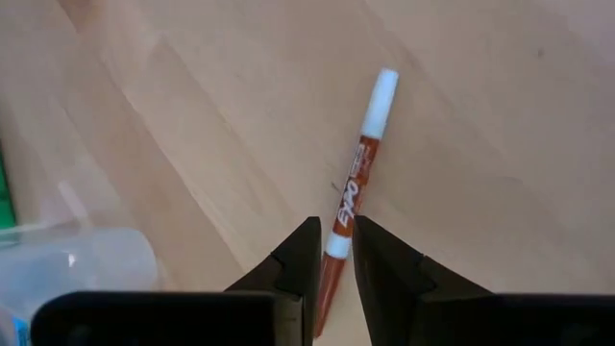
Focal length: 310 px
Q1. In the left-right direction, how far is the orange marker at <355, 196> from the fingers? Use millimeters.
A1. right 10 mm

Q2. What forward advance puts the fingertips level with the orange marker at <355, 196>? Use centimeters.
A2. 3 cm

